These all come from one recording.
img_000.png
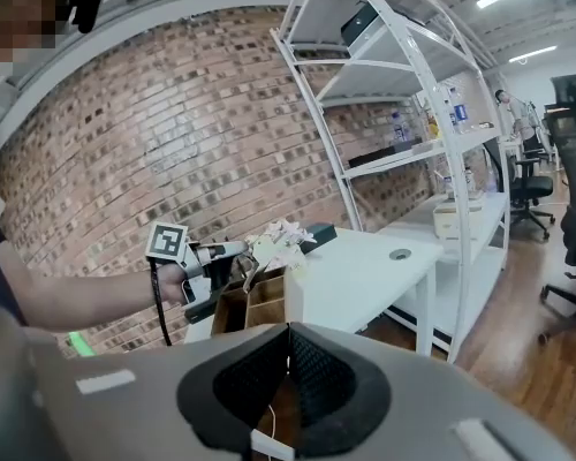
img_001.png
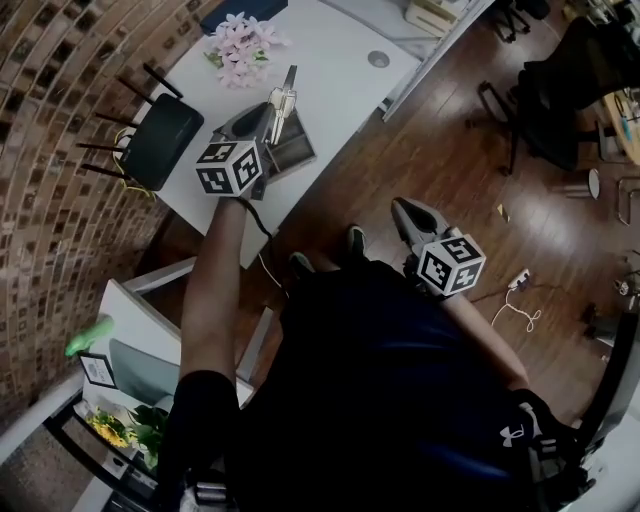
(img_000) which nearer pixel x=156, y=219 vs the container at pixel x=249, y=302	The container at pixel x=249, y=302
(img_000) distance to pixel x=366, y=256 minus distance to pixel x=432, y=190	-0.64 m
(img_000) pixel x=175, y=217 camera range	0.72 m
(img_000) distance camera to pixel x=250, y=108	0.76 m
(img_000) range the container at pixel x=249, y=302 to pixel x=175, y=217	0.59 m
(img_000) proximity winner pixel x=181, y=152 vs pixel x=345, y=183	Pixel x=181, y=152
